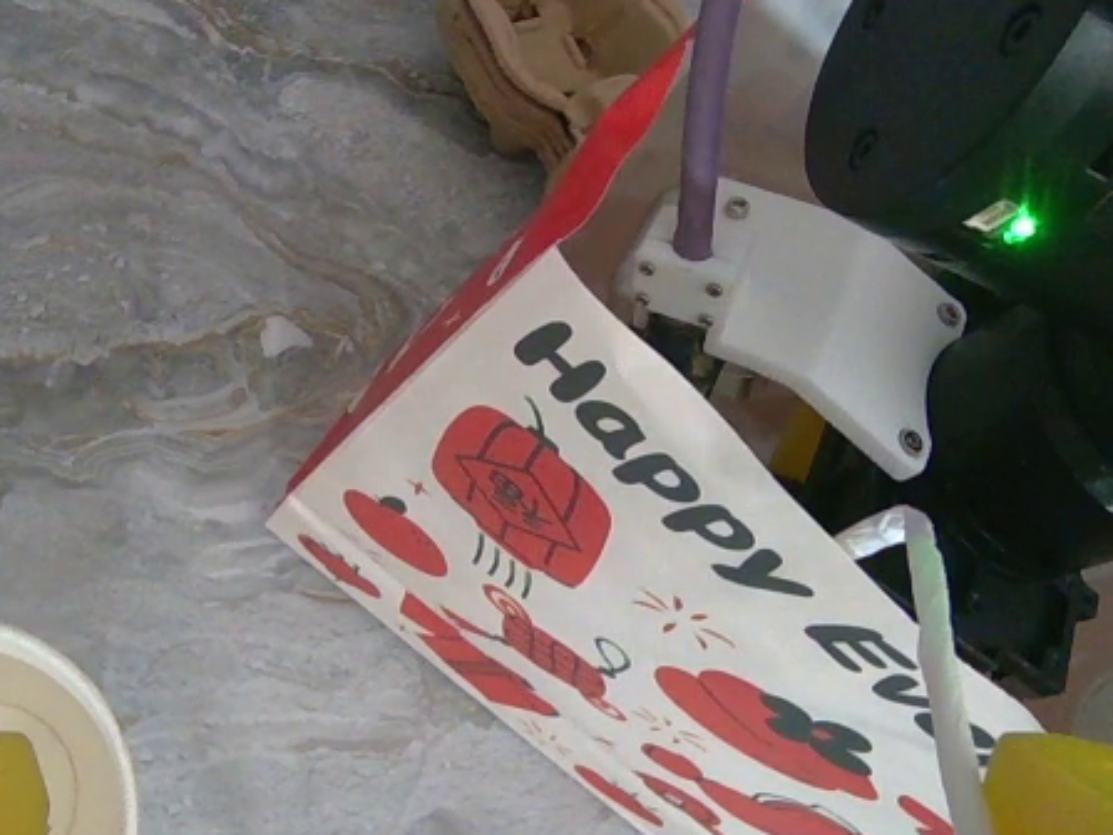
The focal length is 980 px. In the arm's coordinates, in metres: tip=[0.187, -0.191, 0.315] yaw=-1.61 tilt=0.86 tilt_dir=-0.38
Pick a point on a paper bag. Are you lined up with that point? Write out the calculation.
Paper bag: at (691, 642)
Where the gripper would land if lowered straight down: (220, 778)
Gap right in the picture ~ 0.095 m
Gap up in the picture ~ 0.032 m
Picture right, in the arm's axes = (cos(yaw), sin(yaw)) = (cos(-1.61), sin(-1.61)) = (-0.039, -0.999)
Picture up, in the arm's axes = (-sin(yaw), cos(yaw)) = (0.999, -0.039)
Move = gap right * picture right + gap up * picture up = 0.095 * (-0.039, -0.999) + 0.032 * (0.999, -0.039) = (0.028, -0.096) m
New position = tip + move = (0.187, -0.191) + (0.028, -0.096) = (0.215, -0.287) m
Distance to move = sqrt(0.028**2 + (-0.096)**2) = 0.100 m
Lined up (within 0.02 m)? 0.100 >= 0.02, so no
